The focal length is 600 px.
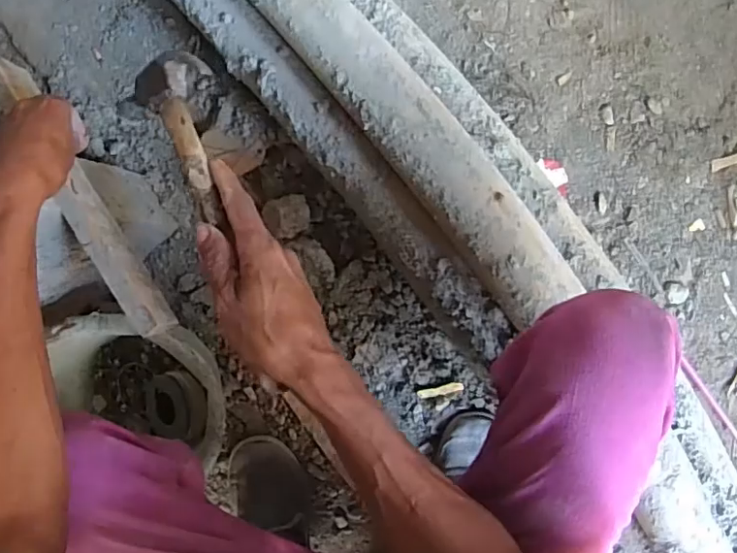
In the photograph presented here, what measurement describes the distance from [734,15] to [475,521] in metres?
0.785

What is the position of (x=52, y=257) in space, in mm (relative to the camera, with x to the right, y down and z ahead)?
(-310, -14, 531)

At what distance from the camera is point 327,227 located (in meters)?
0.746

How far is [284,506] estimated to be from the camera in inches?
27.09

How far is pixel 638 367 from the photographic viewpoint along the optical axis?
13.30 inches

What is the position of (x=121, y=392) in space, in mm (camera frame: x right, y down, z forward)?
(-318, 160, 733)

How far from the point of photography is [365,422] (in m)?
0.360

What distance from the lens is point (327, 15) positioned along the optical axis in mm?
560

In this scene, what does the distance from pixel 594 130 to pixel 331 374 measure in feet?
1.840

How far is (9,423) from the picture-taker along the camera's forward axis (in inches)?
11.49

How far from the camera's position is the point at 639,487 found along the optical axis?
0.383 m

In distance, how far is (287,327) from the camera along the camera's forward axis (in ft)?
1.214

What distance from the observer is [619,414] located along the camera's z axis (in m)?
0.342

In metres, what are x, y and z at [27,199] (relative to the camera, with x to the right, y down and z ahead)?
(-0.219, -0.047, 0.339)
